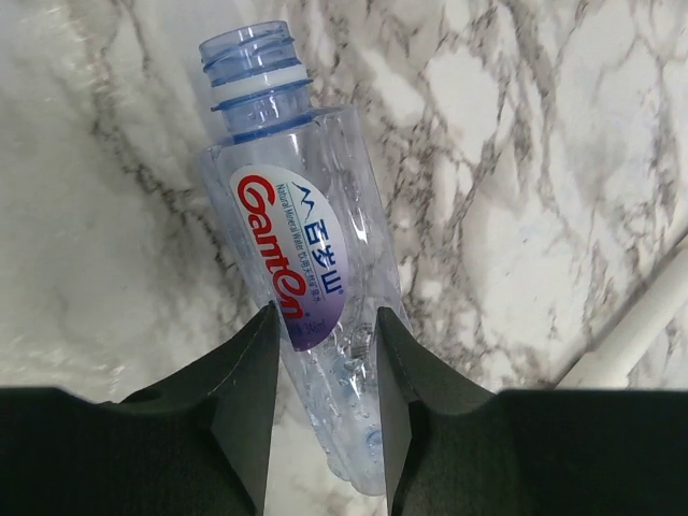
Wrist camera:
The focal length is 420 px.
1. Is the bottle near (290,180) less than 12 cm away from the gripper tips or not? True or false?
True.
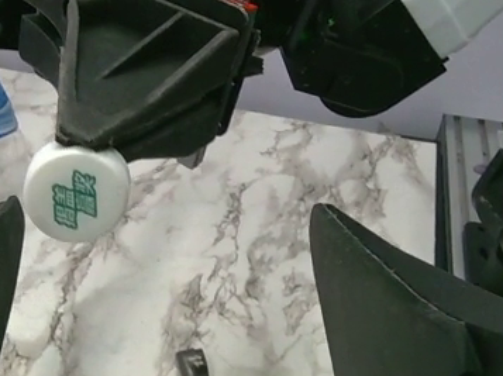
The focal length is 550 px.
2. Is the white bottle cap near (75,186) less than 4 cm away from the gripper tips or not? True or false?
True.
